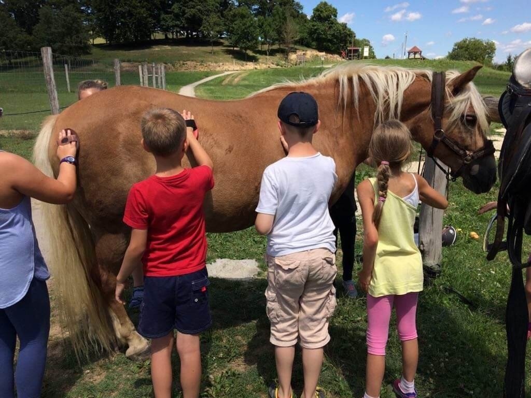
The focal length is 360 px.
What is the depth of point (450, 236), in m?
4.656
